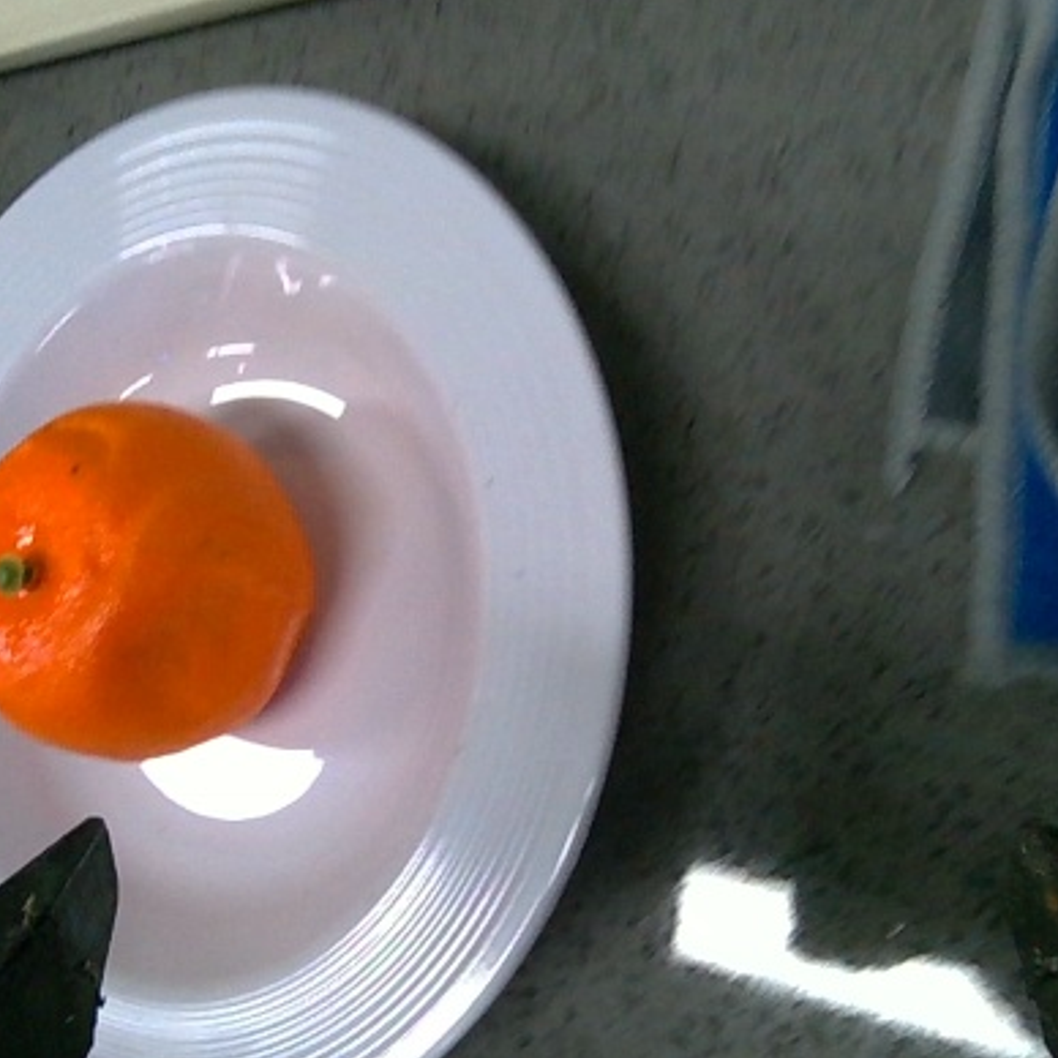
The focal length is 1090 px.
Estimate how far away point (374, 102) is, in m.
0.259
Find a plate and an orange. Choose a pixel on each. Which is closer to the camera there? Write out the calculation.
Plate: at (274, 263), depth ~ 24.1 cm
Orange: at (134, 571), depth ~ 19.9 cm
Compare the depths: 19.9 < 24.1
Answer: orange
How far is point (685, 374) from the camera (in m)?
0.210
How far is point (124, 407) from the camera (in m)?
0.223
